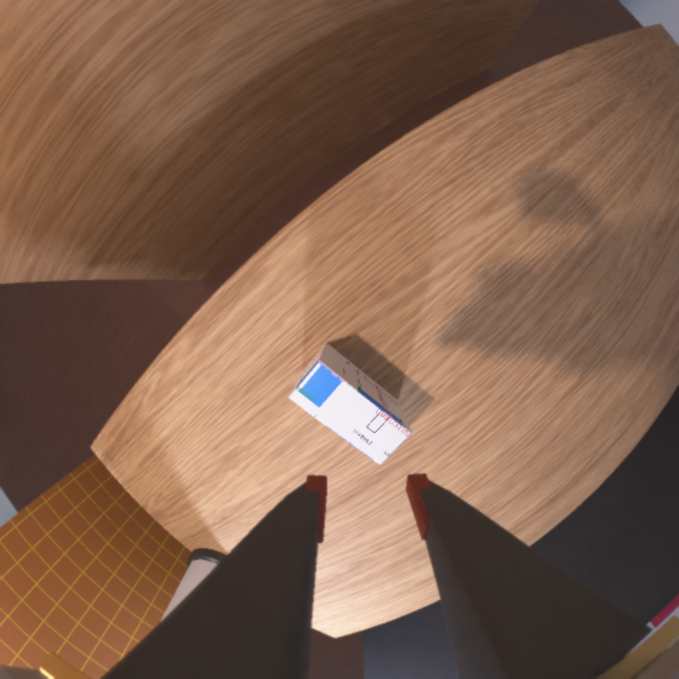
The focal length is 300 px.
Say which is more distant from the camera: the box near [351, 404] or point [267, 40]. Point [267, 40].
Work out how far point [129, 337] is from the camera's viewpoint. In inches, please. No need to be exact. 47 inches.
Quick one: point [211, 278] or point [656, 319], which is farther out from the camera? Point [211, 278].
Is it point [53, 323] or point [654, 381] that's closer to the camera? Point [654, 381].
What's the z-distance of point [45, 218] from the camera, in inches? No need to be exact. 12 inches.
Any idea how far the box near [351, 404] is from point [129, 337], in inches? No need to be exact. 56 inches.
